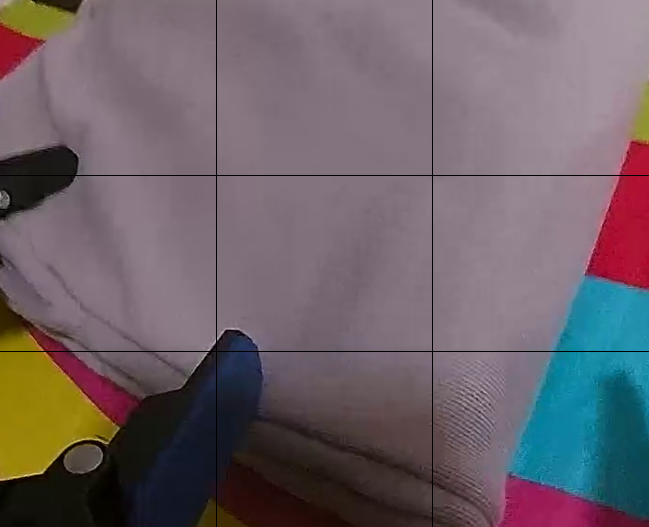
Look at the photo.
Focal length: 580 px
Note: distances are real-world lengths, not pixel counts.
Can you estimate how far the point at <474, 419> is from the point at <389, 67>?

4.4 inches

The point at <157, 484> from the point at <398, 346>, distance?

2.2 inches

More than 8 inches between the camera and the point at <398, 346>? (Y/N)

N

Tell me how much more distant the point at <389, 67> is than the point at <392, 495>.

2.7 inches

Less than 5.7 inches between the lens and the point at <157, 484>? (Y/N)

Y

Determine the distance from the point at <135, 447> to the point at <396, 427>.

1.8 inches

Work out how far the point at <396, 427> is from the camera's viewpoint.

4.1 inches

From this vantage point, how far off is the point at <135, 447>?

3.3 inches

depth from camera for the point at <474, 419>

4.1 inches

